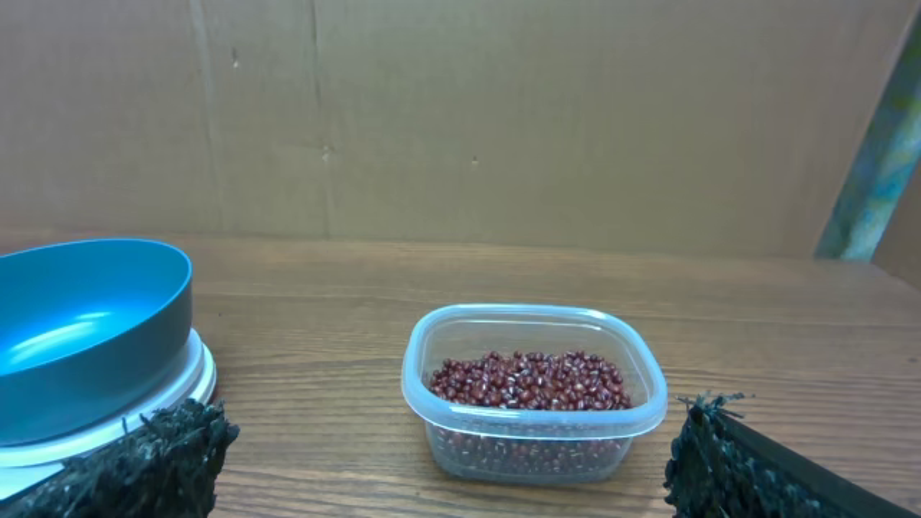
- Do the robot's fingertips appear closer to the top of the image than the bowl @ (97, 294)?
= no
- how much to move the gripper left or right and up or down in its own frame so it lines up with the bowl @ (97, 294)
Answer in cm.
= 28.5 to the left and 10.7 down
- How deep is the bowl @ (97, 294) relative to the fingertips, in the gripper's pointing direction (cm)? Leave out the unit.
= 24.5
